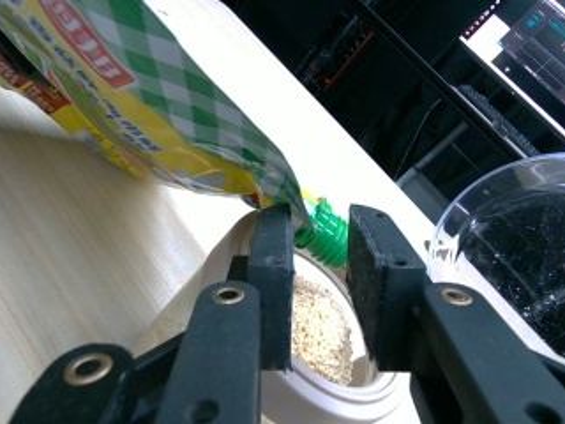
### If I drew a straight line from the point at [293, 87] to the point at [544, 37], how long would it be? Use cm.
145.8 centimeters

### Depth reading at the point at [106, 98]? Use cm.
14.9 centimeters

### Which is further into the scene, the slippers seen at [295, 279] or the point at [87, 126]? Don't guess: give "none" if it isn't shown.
none

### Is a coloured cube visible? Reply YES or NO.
NO

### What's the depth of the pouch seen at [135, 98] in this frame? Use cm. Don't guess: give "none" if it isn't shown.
14.2 centimeters

